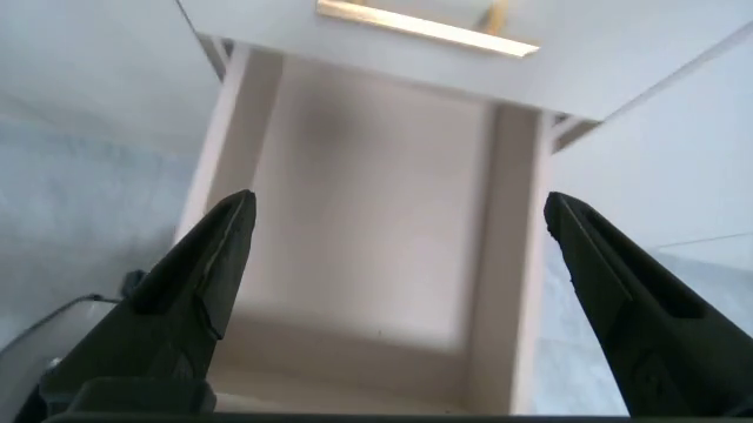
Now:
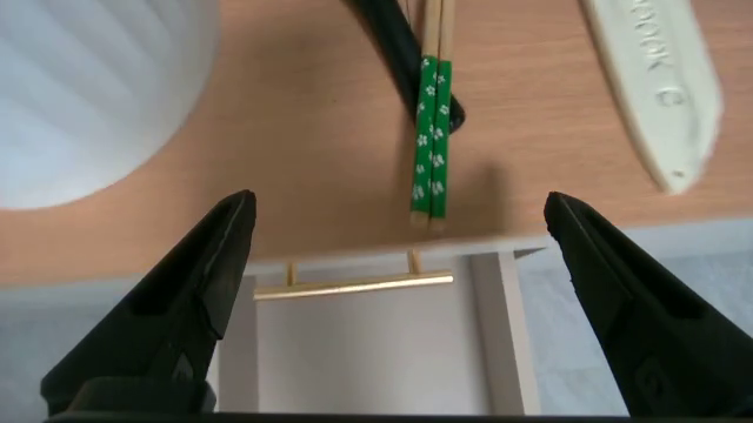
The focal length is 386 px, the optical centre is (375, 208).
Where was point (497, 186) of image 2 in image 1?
out of view
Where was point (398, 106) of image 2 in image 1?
out of view
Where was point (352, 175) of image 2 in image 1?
out of view
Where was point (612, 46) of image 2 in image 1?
out of view
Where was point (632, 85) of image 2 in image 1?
out of view
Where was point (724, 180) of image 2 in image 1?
out of view
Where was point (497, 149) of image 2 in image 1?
out of view
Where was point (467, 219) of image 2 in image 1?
out of view
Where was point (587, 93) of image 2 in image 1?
out of view
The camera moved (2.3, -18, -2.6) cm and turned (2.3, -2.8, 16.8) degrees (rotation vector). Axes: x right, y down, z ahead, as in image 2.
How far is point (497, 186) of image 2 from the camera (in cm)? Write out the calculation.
Same point in image 1: out of view, so can't triangulate
Depth ≈ 20.0 cm
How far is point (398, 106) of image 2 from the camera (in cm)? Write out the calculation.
Same point in image 1: out of view, so can't triangulate
Depth ≈ 21.0 cm
